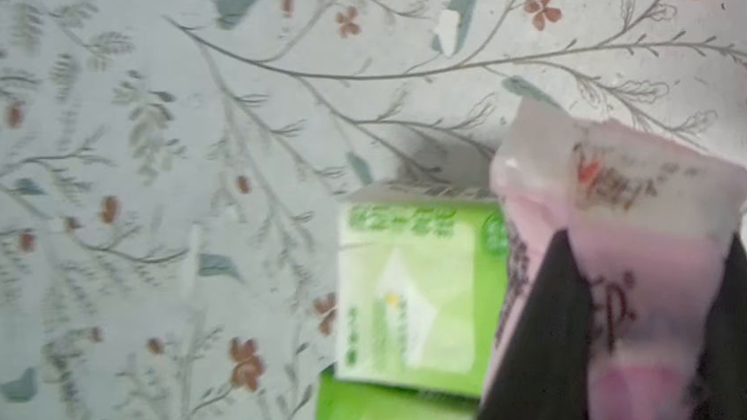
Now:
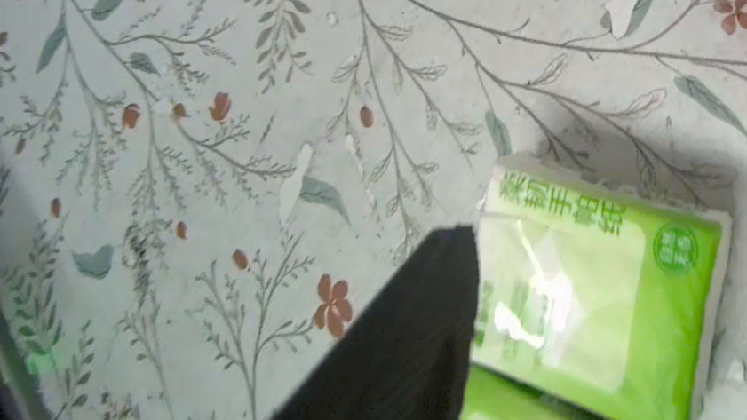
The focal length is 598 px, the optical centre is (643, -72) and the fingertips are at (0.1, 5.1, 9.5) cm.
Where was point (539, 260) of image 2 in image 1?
[390, 276]
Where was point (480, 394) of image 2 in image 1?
[362, 406]
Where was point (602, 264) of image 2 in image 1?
[442, 264]
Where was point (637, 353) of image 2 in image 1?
[481, 333]
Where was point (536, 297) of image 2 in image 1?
[393, 309]
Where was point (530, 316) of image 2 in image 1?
[390, 327]
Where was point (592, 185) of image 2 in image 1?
[432, 197]
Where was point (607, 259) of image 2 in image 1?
[445, 259]
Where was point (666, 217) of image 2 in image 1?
[489, 210]
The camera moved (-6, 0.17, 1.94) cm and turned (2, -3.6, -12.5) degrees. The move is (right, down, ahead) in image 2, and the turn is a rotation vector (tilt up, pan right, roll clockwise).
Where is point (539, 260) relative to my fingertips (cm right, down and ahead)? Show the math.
Match in image 1: (390, 276)
Lens distortion: small
Corrected for the turn = (390, 276) rotated by (-2, 3.6, 12.5) degrees = (358, 235)
Parallax in x = 358 − 539 = -181 px
Pixels from centre = 358 − 643 = -285 px
Depth = (focal length × move right − pixels from centre × move ahead) ÷ parallax = (598 × (-6) − (-285) × 1.94) ÷ (-181) = (-3588 − (-552.9)) ÷ (-181) = -3035.1 ÷ (-181) = 16.8 cm
Right of the camera ≈ -2.9 cm
Down from the camera ≈ 8.7 cm
Offset = (right, down, depth) − fingertips = (-2.9, 8.7, 16.8) − (0.1, 5.1, 9.5) = (-3.0, 3.6, 7.3) cm
Would closing now pinch that exact spot? no
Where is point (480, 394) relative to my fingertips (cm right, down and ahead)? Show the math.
Match in image 1: (362, 406)
Lens distortion: small
Corrected for the turn = (362, 406) rotated by (-2, 3.6, 12.5) degrees = (302, 356)
Parallax in x = 302 − 480 = -178 px
Pixels from centre = 302 − 643 = -341 px
Depth = (focal length × move right − pixels from centre × move ahead) ÷ parallax = (598 × (-6) − (-341) × 1.94) ÷ (-178) = (-3588 − (-661.54)) ÷ (-178) = -2926.46 ÷ (-178) = 16.4 cm
Right of the camera ≈ -4.5 cm
Down from the camera ≈ 12.0 cm
Offset = (right, down, depth) − fingertips = (-4.5, 12.0, 16.4) − (0.1, 5.1, 9.5) = (-4.6, 6.9, 6.9) cm
Would closing now pinch that exact spot? no
